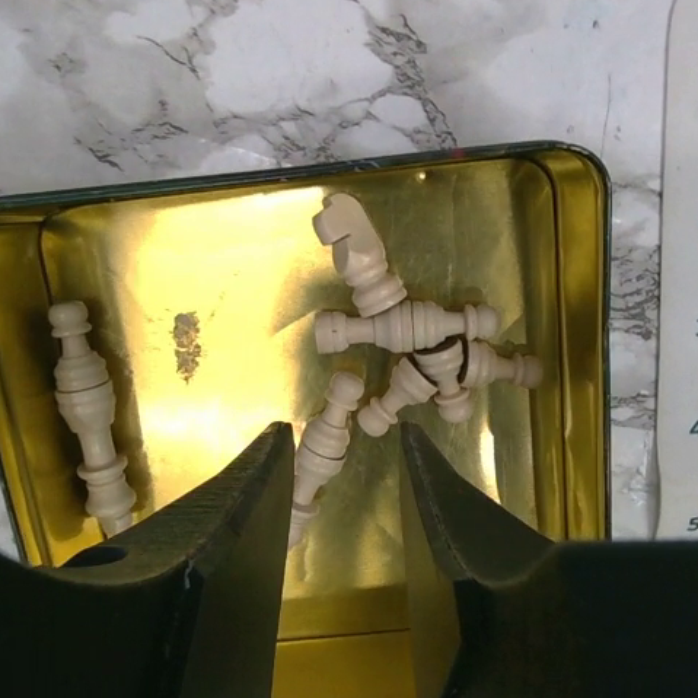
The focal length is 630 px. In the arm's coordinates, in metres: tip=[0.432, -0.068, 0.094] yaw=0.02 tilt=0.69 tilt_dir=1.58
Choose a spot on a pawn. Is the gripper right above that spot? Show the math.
Pawn: pixel (410, 388)
Spot straight below the gripper: (349, 380)
Offset right in the picture ≈ 0.020 m
Offset up in the picture ≈ -0.002 m
Picture right, in the arm's axes = (cos(yaw), sin(yaw)) = (cos(0.02), sin(0.02)) = (1.000, 0.020)
Picture up, in the arm's axes = (-sin(yaw), cos(yaw)) = (-0.020, 1.000)
Move = offset right × picture right + offset up × picture up = 0.020 × (1.000, 0.020) + (-0.002) × (-0.020, 1.000) = (0.020, -0.002) m
Target = tip + move = (0.432, -0.068) + (0.020, -0.002) = (0.452, -0.070) m
Distance to move = √(0.020² + (-0.002)²) = 0.02010 m
Lined up (within 0.02 m)? 0.02010 ≥ 0.02, so no
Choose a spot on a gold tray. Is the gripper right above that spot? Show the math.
Gold tray: pixel (191, 260)
Spot straight below the gripper: (349, 380)
Offset right in the picture ≈ -0.052 m
Offset up in the picture ≈ 0.038 m
Picture right, in the arm's axes = (cos(yaw), sin(yaw)) = (cos(0.02), sin(0.02)) = (1.000, 0.020)
Picture up, in the arm's axes = (-sin(yaw), cos(yaw)) = (-0.020, 1.000)
Move = offset right × picture right + offset up × picture up = -0.052 × (1.000, 0.020) + 0.038 × (-0.020, 1.000) = (-0.053, 0.037) m
Target = tip + move = (0.432, -0.068) + (-0.053, 0.037) = (0.379, -0.031) m
Distance to move = √((-0.053)² + 0.037²) = 0.065 m
Lined up (within 0.02 m)? 0.065 ≥ 0.02, so no
